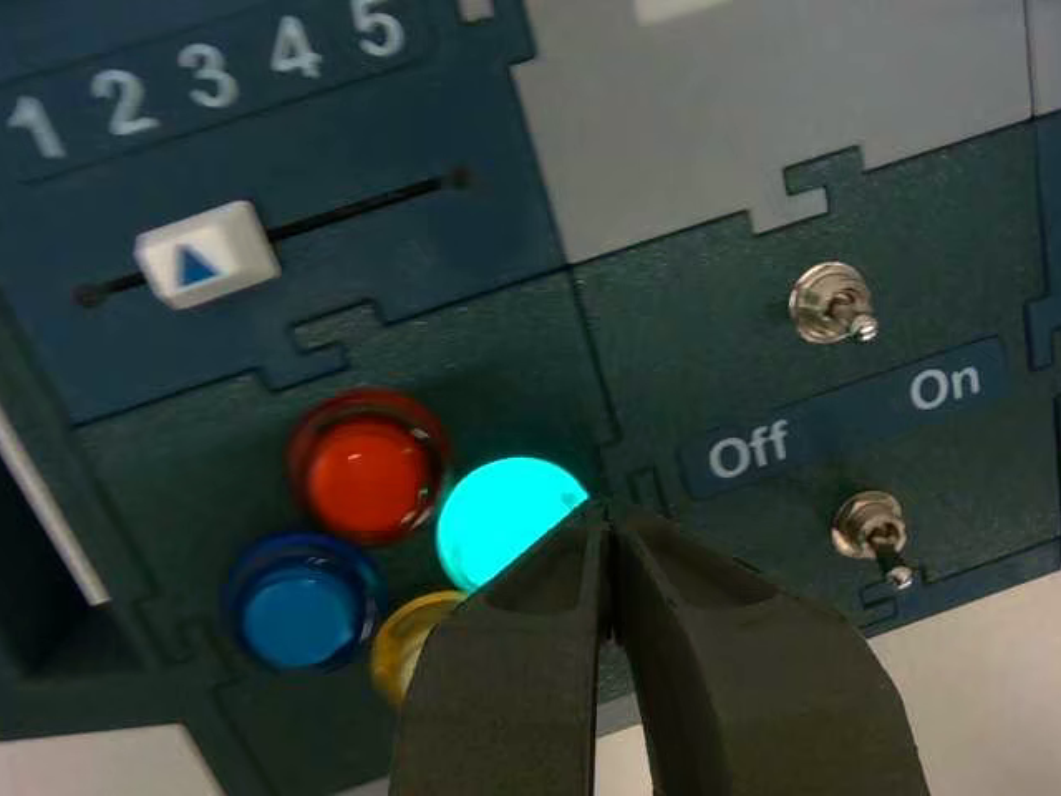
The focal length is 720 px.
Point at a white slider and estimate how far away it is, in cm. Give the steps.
Position in the image: (209, 257)
Edge pixels: (144, 278), (265, 236)
Size in the image = √((265 - 144)² + (278 - 236)²) = 128 px
Actual size ≈ 2.0 cm
Depth = focal length · actual size / size in the image = 720 · 2.0 / 128 = 11.2 cm
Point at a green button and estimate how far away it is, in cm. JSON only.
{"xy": [503, 516], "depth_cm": 14.8}
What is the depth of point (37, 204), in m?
0.122
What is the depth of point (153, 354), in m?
0.132
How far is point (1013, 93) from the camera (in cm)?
14.1
